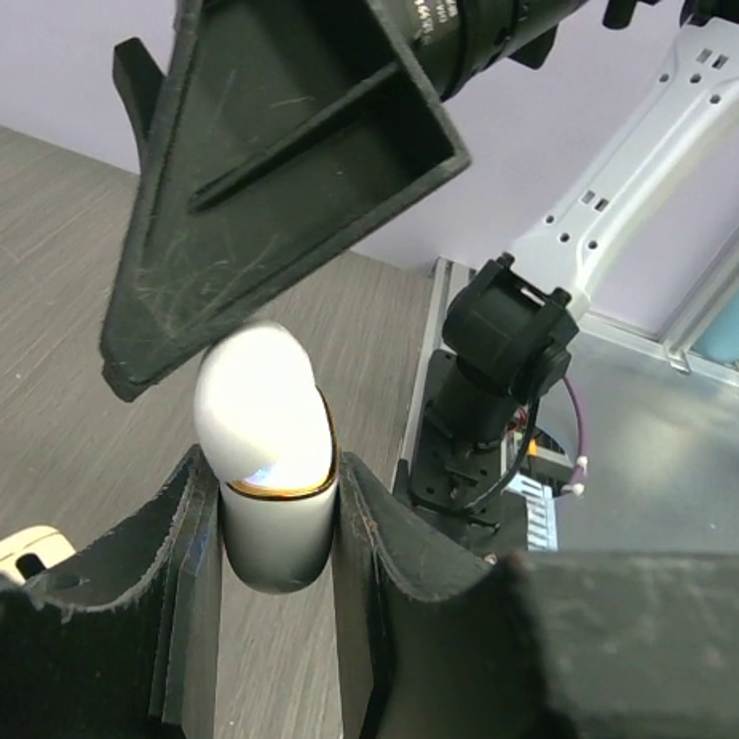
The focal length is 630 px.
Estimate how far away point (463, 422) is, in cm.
49.4
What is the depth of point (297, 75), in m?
0.126
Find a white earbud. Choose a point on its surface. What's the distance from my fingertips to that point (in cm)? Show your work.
Where the fingertips would meet: at (278, 463), depth: about 14.9 cm
White earbud: at (264, 426), depth: about 11.5 cm
Forward = object depth - fingertip depth = 11.5 - 14.9 = -3.4 cm
Right of the fingertips: about -0.2 cm
Down from the fingertips: about -1.1 cm
Total distance = sqrt(forward^2 + right^2 + down^2) = sqrt((-3.4)^2 + (-0.2)^2 + (-1.1)^2) = 3.6 cm
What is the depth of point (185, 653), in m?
0.081
